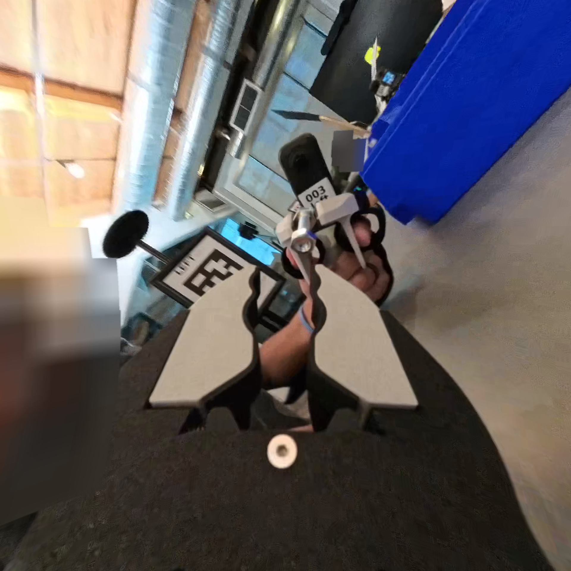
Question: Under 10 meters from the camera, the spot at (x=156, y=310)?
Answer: Yes.

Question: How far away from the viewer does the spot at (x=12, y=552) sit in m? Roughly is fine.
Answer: 0.2 meters.

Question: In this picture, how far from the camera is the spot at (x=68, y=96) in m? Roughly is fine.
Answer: 2.1 meters.

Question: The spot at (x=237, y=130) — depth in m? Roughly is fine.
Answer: 4.1 meters.

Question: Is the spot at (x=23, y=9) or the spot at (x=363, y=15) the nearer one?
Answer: The spot at (x=23, y=9).

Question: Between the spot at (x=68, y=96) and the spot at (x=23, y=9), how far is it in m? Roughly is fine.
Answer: 0.5 meters.

